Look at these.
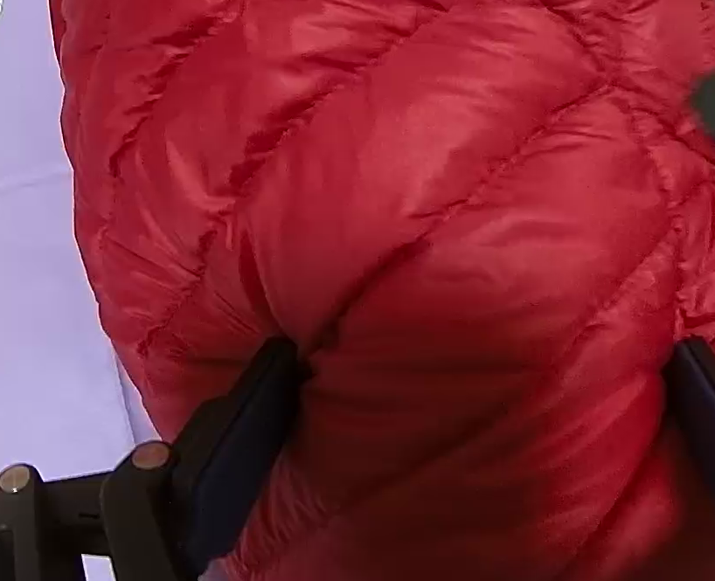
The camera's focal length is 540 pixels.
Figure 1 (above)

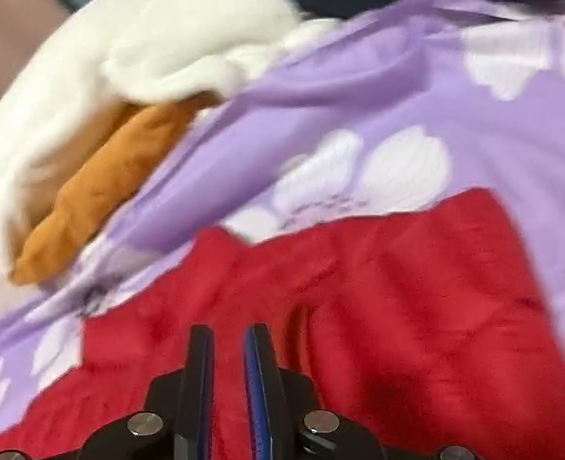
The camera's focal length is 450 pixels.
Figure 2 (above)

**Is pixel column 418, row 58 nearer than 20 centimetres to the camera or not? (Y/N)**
N.

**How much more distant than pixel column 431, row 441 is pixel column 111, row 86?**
~28 centimetres.

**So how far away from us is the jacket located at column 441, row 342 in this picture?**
~16 centimetres.

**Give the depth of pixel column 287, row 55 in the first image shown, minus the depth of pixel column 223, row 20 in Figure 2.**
-31 centimetres.

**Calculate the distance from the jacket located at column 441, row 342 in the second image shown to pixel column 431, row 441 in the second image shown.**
~4 centimetres.

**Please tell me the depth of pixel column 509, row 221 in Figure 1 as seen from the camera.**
~8 centimetres.

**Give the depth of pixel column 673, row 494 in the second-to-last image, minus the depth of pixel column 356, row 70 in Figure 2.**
-26 centimetres.

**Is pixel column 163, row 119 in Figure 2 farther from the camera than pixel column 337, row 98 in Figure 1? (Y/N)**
Y.

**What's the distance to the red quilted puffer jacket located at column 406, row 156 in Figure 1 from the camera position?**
~9 centimetres.

